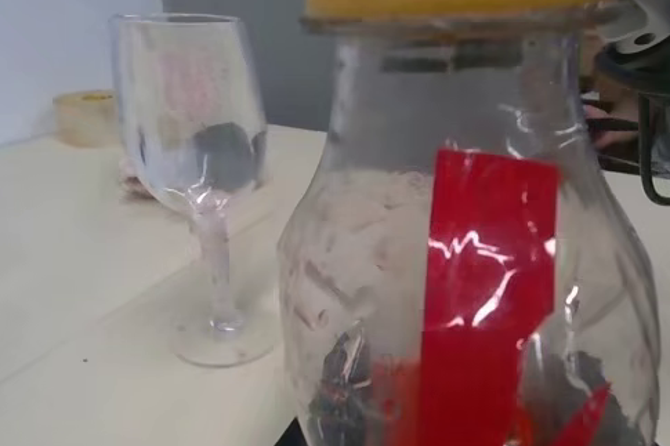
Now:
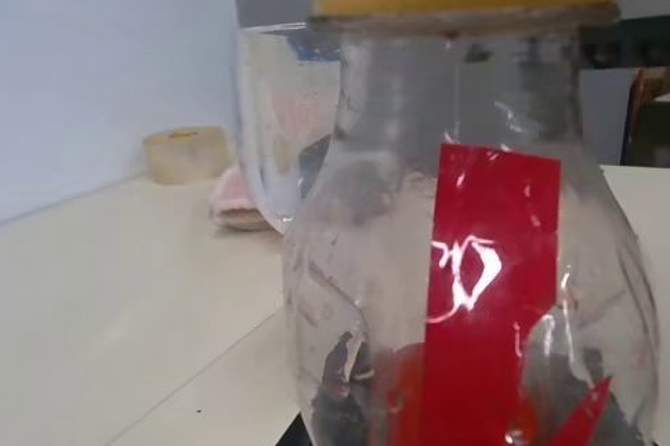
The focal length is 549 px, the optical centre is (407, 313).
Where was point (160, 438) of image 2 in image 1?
[48, 387]
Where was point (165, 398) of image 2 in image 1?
[55, 351]
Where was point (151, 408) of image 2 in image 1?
[40, 360]
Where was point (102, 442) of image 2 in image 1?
out of view
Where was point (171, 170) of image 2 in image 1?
[83, 132]
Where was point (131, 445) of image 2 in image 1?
[18, 393]
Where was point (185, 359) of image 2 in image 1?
[80, 317]
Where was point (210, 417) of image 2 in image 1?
[99, 369]
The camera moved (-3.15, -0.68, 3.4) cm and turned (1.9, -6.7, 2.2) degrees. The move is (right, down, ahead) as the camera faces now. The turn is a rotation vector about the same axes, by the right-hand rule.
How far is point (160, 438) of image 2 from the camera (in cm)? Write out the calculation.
Match in image 1: (48, 387)
Lens distortion: small
Corrected for the turn = (48, 387) rotated by (-1.9, 6.7, -2.2) degrees = (135, 412)
Parallax in y = 412 - 438 = -26 px
Pixels from centre = 412 - 313 = 99 px
Depth = (focal length · move down - pixels from centre · move ahead) / parallax = (549 · (-0.68) - 99 · 3.4) / (-26) = (-373.32 - 336.6) / (-26) = -709.92 / (-26) = 27.3 cm
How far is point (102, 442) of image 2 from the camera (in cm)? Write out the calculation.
Match in image 1: out of view, so can't triangulate
Depth ≈ 27.4 cm
